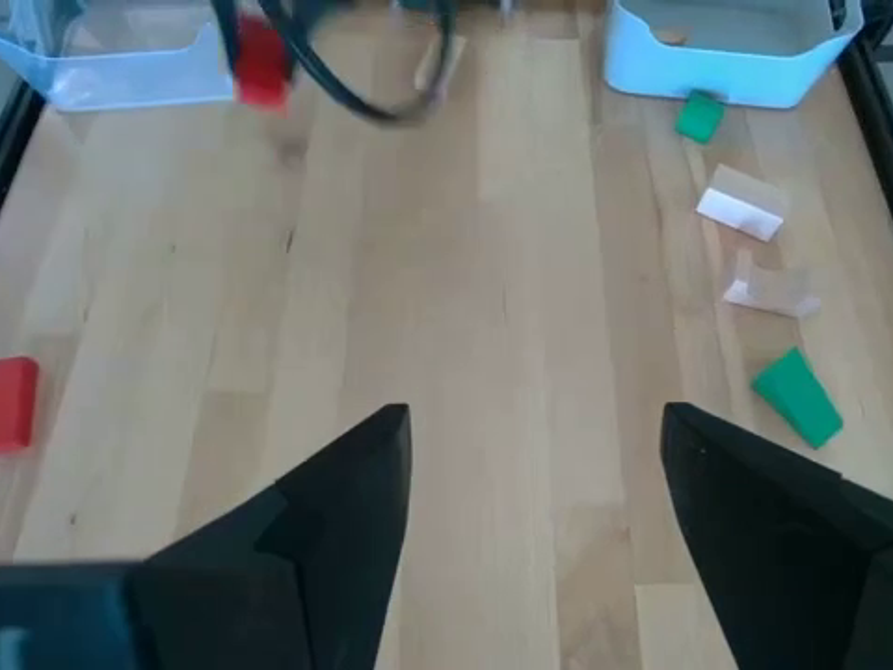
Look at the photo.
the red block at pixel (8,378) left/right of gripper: Left
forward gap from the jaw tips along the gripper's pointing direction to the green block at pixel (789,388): 27.0 cm
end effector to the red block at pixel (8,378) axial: 26.8 cm
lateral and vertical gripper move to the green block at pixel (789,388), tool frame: Right 19.6 cm / down 12.3 cm
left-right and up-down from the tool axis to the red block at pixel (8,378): Left 33.3 cm / down 11.6 cm
